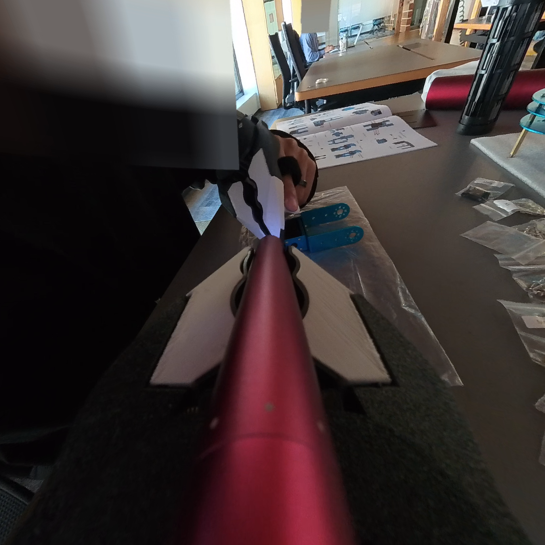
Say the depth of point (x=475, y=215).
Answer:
27.2 cm
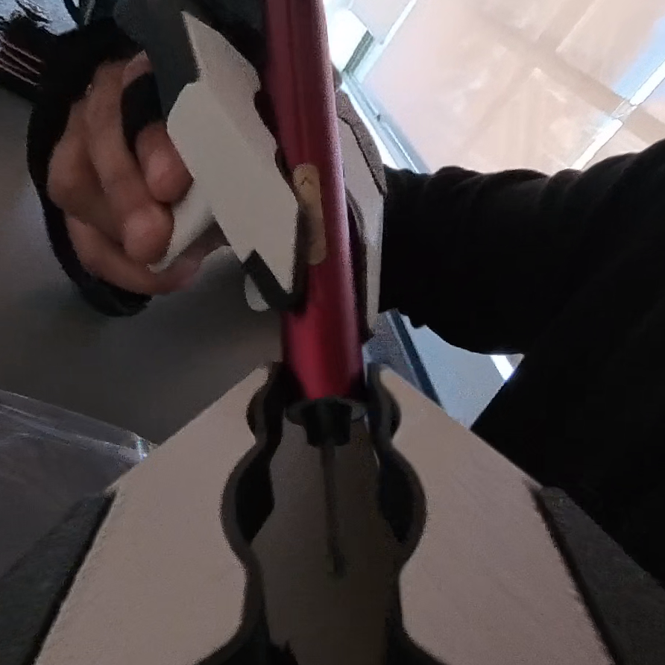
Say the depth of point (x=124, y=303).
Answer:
27.8 cm
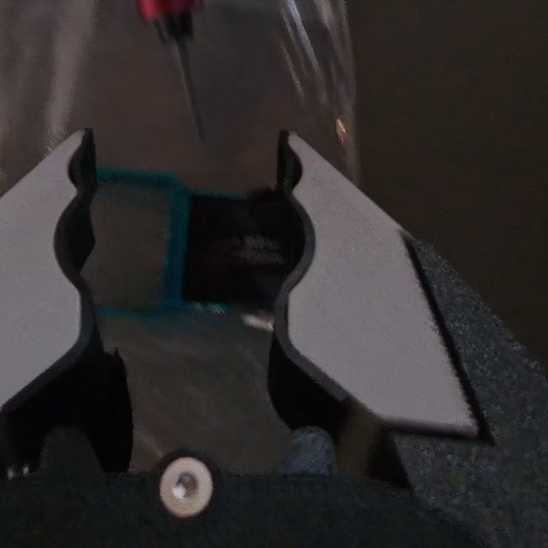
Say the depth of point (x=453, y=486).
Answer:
6.6 cm
